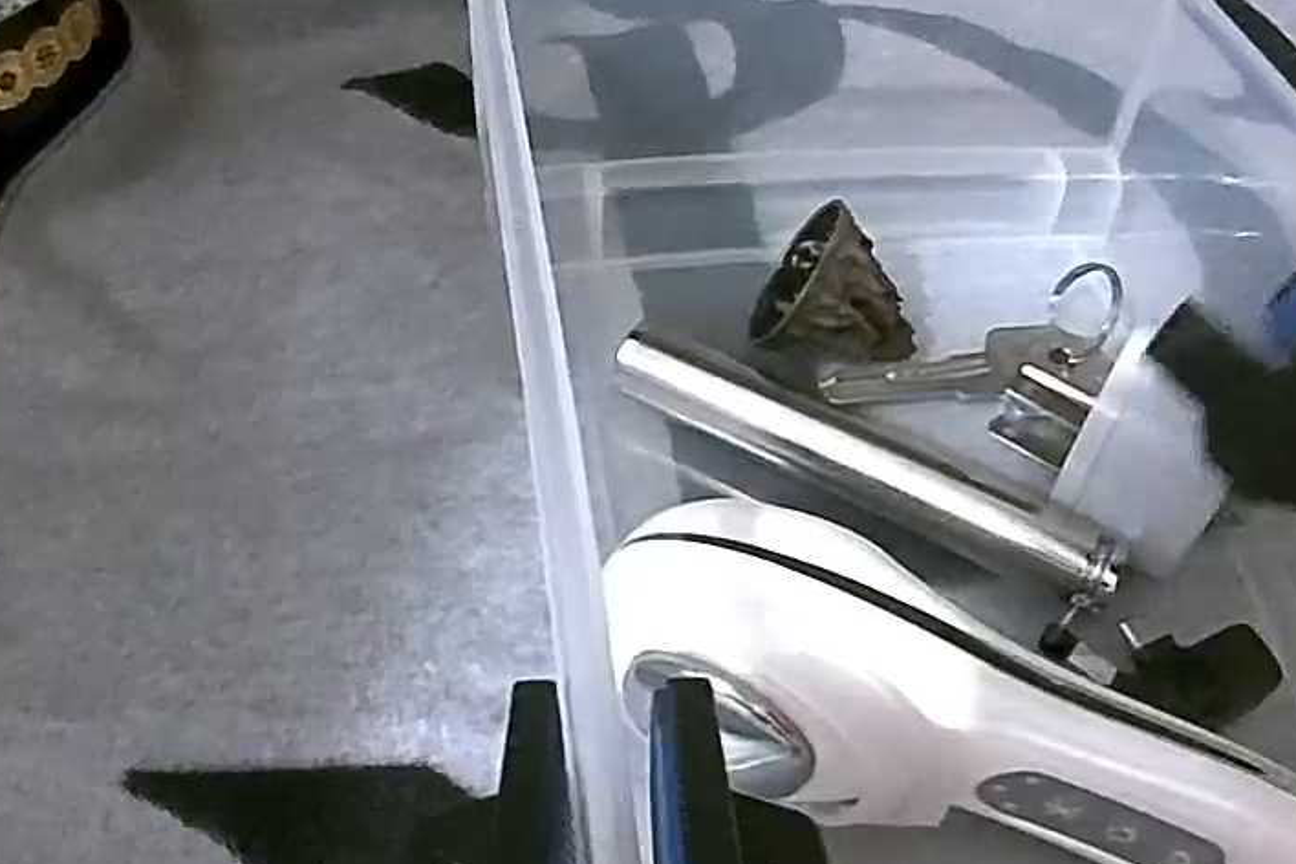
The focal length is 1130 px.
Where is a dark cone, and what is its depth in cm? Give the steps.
Pixel: (841, 286)
Edges: (753, 341), (883, 271)
Size in the image = √((883 − 753)² + (341 − 271)²) = 148 px
Real size ≈ 3.0 cm
Depth = focal length × real size / size in the image = 1130 × 3.0 / 148 = 22.9 cm
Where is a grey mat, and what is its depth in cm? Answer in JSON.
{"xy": [237, 423], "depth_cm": 22.5}
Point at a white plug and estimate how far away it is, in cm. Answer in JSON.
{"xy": [1143, 442], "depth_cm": 18.1}
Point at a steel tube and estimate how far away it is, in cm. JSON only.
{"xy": [841, 442], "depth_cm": 20.2}
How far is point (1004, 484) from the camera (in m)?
0.197
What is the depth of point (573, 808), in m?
0.103
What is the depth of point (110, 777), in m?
0.175
